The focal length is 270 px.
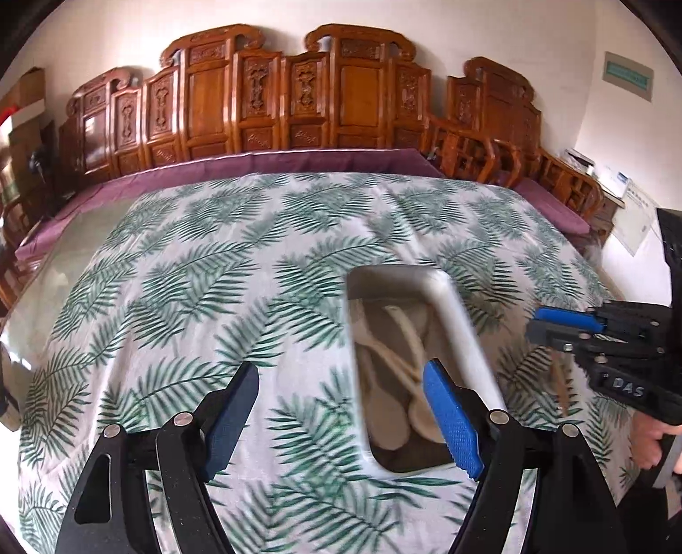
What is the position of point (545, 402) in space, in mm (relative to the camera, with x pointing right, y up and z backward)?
(243, -144, -226)

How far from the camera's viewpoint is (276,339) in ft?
0.91

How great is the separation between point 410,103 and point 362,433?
1.36 m

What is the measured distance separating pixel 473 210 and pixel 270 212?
0.43 m

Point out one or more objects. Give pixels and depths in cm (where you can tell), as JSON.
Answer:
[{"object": "leaf-print tablecloth", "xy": [175, 302], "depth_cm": 30.3}, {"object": "green wall sign", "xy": [627, 76]}, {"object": "blurred utensil", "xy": [559, 382], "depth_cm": 24.3}]

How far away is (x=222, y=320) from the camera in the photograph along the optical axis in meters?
0.29

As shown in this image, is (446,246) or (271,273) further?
(446,246)

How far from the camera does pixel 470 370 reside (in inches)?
9.14

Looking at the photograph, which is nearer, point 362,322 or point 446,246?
point 362,322

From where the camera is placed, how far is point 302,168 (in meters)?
0.94

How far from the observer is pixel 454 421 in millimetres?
81

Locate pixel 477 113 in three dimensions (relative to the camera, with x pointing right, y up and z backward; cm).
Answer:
(72.3, 88.7, -111.9)

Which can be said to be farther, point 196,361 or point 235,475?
point 196,361

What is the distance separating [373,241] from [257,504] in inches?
14.82

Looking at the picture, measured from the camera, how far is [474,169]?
32.76 inches

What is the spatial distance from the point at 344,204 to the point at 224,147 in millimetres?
910

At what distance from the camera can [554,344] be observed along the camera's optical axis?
0.450 ft

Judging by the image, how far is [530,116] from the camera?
1.11m
